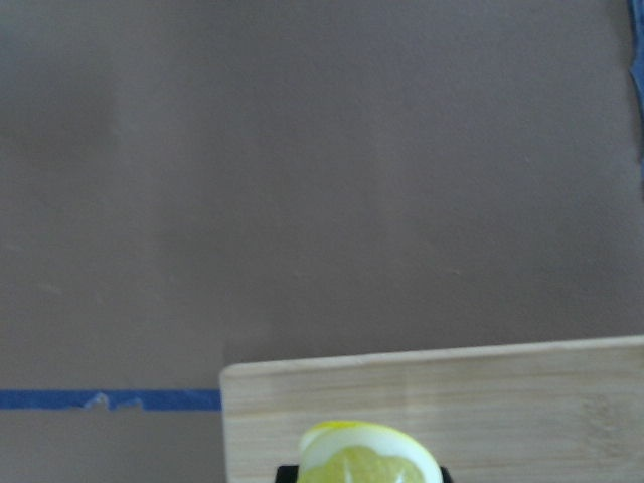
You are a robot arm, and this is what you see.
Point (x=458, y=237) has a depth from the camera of 22.0 centimeters.
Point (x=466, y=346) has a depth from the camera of 21.4 centimeters.
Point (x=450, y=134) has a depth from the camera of 22.6 centimeters.
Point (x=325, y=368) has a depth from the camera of 20.6 centimeters.
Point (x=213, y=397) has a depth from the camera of 23.2 centimeters.
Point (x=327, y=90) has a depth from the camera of 24.0 centimeters.
